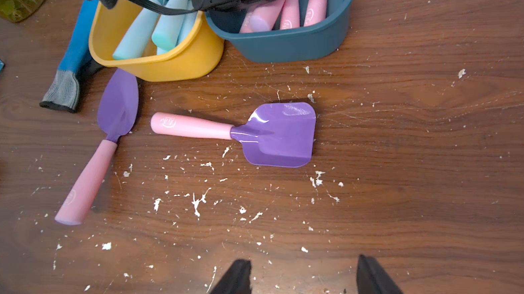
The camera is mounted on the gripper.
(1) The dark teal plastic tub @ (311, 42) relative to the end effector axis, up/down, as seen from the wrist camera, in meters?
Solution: 0.072 meters up.
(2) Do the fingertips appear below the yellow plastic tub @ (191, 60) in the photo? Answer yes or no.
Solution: Yes.
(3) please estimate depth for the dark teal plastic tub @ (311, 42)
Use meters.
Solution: Around 0.238 meters.
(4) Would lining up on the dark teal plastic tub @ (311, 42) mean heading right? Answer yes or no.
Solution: Yes.
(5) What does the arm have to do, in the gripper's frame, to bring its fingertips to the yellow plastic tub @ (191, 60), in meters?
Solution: 0.130 meters left, 0.051 meters up, 0.222 meters forward.
